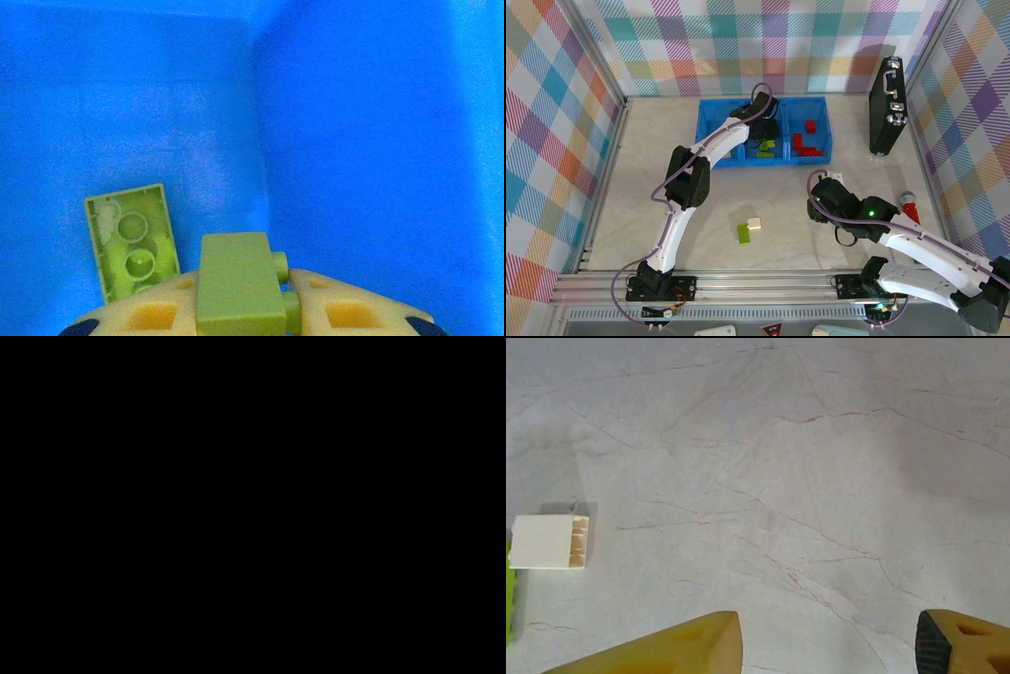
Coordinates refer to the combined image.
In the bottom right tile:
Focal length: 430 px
Prompt: The cream lego seen at x=549, y=542 closer than 520 mm to the fingertips?
[A] No
[B] Yes
Response: B

